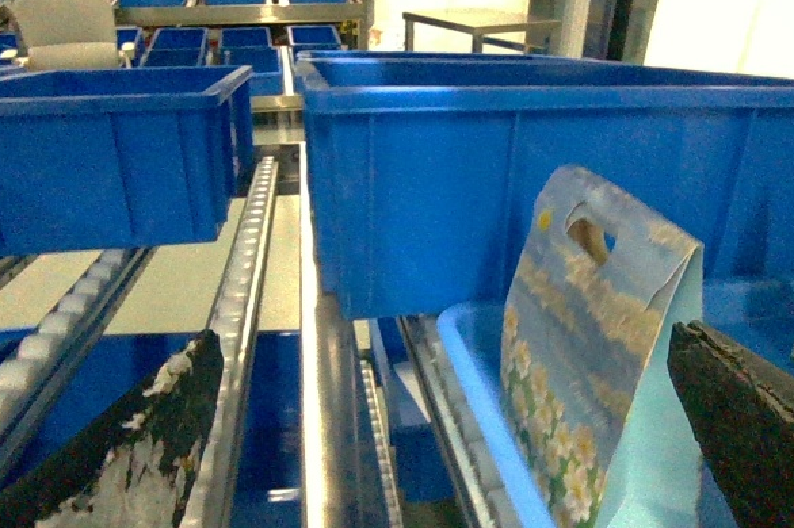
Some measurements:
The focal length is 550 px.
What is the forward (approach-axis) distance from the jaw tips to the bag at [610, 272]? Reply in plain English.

In the gripper's forward direction, the gap from the tips to the bag at [610, 272] measures 4.3 in.

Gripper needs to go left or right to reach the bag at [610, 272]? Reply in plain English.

With the gripper as reference, the bag at [610, 272] sits to the right.

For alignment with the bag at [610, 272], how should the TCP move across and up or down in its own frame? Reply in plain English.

In the gripper's own frame, pointing the fingers straight at the bag at [610, 272] calls for a shift of 3.1 in to the right and 2.6 in down.

